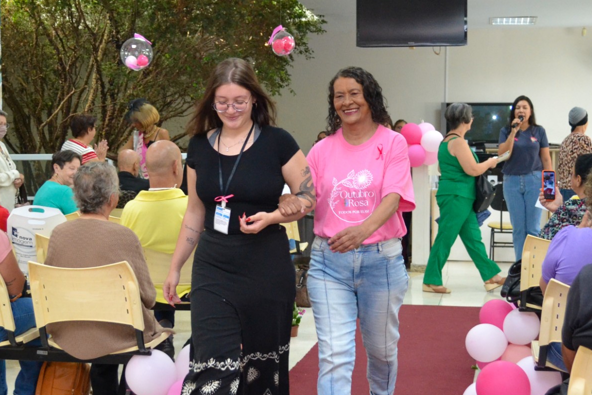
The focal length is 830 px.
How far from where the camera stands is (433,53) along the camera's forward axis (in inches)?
597

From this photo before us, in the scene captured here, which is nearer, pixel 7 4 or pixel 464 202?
pixel 464 202

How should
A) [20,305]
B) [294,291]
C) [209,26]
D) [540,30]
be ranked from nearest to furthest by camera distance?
[294,291] → [20,305] → [209,26] → [540,30]

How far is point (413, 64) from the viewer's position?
50.1 ft

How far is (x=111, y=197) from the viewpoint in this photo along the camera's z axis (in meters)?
3.55

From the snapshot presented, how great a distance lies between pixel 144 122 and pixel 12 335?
11.1 feet

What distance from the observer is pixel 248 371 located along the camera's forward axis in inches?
124

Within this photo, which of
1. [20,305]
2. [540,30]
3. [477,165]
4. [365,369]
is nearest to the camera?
[20,305]

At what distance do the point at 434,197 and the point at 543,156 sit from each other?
1.66 meters

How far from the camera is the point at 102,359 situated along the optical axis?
11.3ft

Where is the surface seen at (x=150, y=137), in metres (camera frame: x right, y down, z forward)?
(-1.19, -0.48, 6.72)

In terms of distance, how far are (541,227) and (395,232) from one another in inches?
190

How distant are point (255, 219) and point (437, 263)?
4.65 metres

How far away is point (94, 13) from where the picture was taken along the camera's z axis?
42.5ft

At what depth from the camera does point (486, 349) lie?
3.95 m

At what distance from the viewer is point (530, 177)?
23.6 feet

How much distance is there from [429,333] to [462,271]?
2.98m

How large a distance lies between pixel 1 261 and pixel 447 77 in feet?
41.2

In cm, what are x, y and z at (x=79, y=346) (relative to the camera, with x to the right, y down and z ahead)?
(-91, 63, 346)

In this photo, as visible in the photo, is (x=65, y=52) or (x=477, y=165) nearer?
(x=477, y=165)

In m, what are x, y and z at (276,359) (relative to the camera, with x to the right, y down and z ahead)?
(-0.08, 0.62, 3.14)

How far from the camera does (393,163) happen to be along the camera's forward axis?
3126 millimetres

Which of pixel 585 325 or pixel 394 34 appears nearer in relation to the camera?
pixel 585 325
